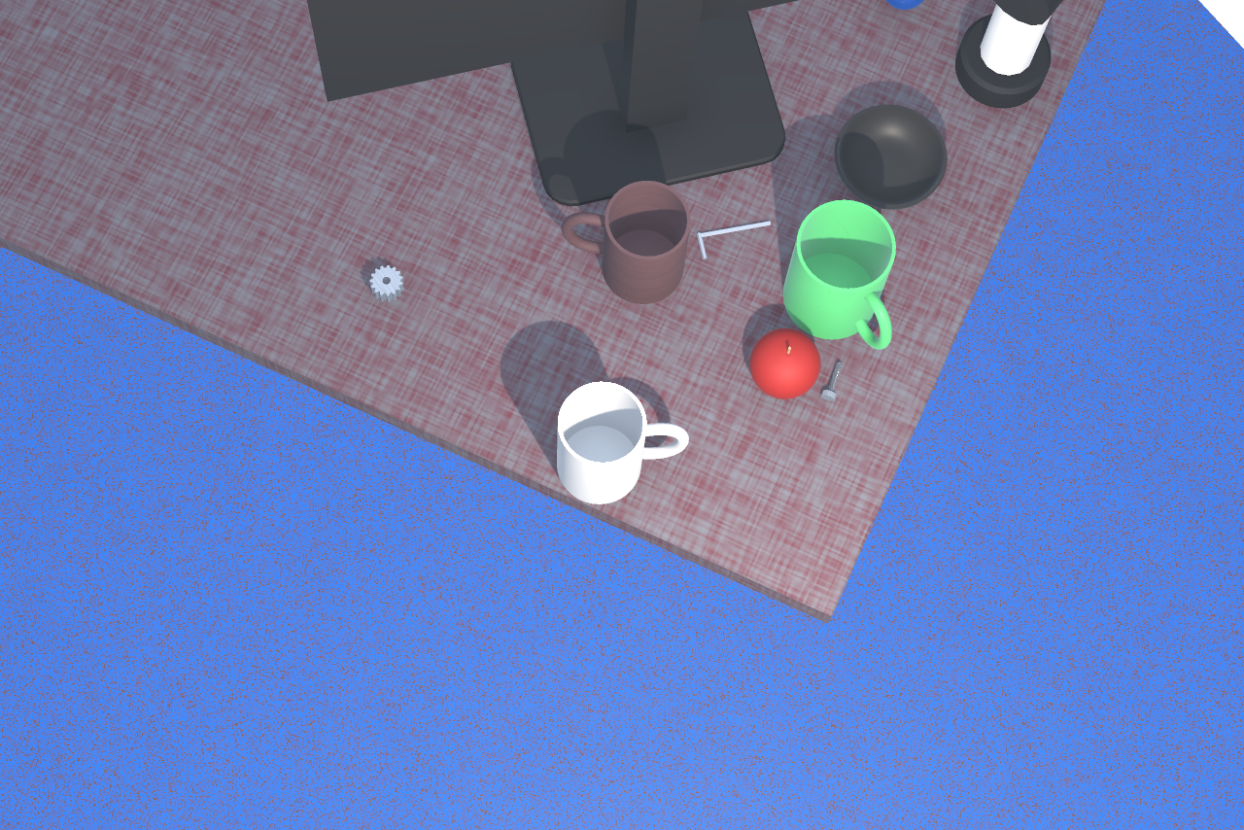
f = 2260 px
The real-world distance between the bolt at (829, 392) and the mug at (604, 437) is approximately 0.19 meters.
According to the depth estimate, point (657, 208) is 1.92 meters from the camera.
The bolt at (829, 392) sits 1.92 meters from the camera.
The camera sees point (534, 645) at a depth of 2.62 meters.
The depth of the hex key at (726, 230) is 1.97 meters.
